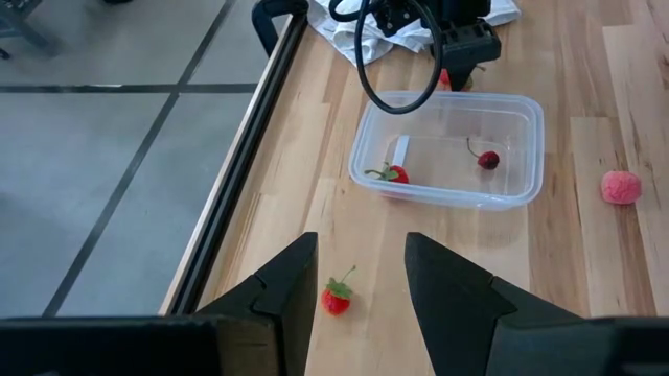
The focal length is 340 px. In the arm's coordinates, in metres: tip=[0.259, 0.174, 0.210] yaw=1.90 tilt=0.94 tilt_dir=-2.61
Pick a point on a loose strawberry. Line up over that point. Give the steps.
Loose strawberry: pixel (337, 299)
Spot straight below the gripper: (417, 345)
Error right in the picture ≈ -0.067 m
Error up in the picture ≈ 0.041 m
Picture right, in the arm's axes = (cos(yaw), sin(yaw)) = (cos(1.90), sin(1.90)) = (-0.323, 0.946)
Picture up, in the arm's axes = (-sin(yaw), cos(yaw)) = (-0.946, -0.323)
Move = error right · picture right + error up · picture up = -0.067 · (-0.323, 0.946) + 0.041 · (-0.946, -0.323) = (-0.017, -0.077) m
Target = tip + move = (0.259, 0.174) + (-0.017, -0.077) = (0.242, 0.097) m
Distance to move = √((-0.017)² + (-0.077)²) = 0.079 m
Lined up before moving (within 0.02 m)? 0.079 ≥ 0.02, so no
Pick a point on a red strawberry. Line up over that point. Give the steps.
Red strawberry: pixel (392, 174)
Spot straight below the gripper: (417, 345)
Error right in the picture ≈ -0.005 m
Error up in the picture ≈ 0.171 m
Picture right, in the arm's axes = (cos(yaw), sin(yaw)) = (cos(1.90), sin(1.90)) = (-0.323, 0.946)
Picture up, in the arm's axes = (-sin(yaw), cos(yaw)) = (-0.946, -0.323)
Move = error right · picture right + error up · picture up = -0.005 · (-0.323, 0.946) + 0.171 · (-0.946, -0.323) = (-0.160, -0.060) m
Target = tip + move = (0.259, 0.174) + (-0.160, -0.060) = (0.099, 0.114) m
Distance to move = √((-0.160)² + (-0.060)²) = 0.171 m
Lined up before moving (within 0.02 m)? 0.171 ≥ 0.02, so no
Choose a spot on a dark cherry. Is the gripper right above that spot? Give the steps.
Dark cherry: pixel (488, 158)
Spot straight below the gripper: (417, 345)
Error right in the picture ≈ 0.095 m
Error up in the picture ≈ 0.176 m
Picture right, in the arm's axes = (cos(yaw), sin(yaw)) = (cos(1.90), sin(1.90)) = (-0.323, 0.946)
Picture up, in the arm's axes = (-sin(yaw), cos(yaw)) = (-0.946, -0.323)
Move = error right · picture right + error up · picture up = 0.095 · (-0.323, 0.946) + 0.176 · (-0.946, -0.323) = (-0.197, 0.033) m
Target = tip + move = (0.259, 0.174) + (-0.197, 0.033) = (0.062, 0.207) m
Distance to move = √((-0.197)² + 0.033²) = 0.200 m
Lined up (within 0.02 m)? 0.200 ≥ 0.02, so no
